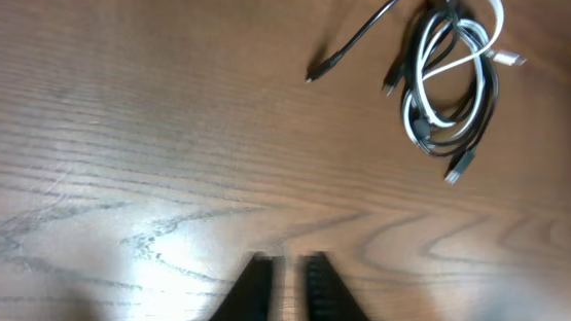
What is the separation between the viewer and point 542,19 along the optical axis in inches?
14.33

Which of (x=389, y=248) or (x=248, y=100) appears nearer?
(x=248, y=100)

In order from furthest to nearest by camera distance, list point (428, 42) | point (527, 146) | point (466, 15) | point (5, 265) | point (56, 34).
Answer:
point (527, 146)
point (466, 15)
point (428, 42)
point (5, 265)
point (56, 34)

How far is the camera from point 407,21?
297mm

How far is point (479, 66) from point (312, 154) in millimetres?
193

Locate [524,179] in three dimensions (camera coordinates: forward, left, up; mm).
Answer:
(432, -314, -25)

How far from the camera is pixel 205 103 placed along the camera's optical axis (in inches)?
9.81

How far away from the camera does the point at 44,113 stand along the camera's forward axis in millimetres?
213

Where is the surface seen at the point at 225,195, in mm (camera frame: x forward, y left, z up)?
(277, 49, -29)

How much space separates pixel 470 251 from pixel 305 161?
11.21 inches

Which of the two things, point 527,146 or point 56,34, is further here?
point 527,146

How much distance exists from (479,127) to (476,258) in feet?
0.639

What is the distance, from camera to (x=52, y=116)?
0.705ft

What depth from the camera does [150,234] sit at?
26.2 centimetres

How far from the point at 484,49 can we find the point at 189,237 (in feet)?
0.999

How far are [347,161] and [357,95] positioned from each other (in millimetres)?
61

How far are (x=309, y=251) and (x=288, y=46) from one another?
0.190 metres

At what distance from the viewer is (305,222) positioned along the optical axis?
1.034 feet

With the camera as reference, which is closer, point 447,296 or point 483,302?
point 447,296

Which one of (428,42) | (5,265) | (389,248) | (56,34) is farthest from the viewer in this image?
(389,248)

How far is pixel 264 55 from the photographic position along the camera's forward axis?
0.841ft

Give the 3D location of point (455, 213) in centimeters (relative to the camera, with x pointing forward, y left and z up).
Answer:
(39.6, -20.3, -6.3)

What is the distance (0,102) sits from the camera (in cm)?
20.2
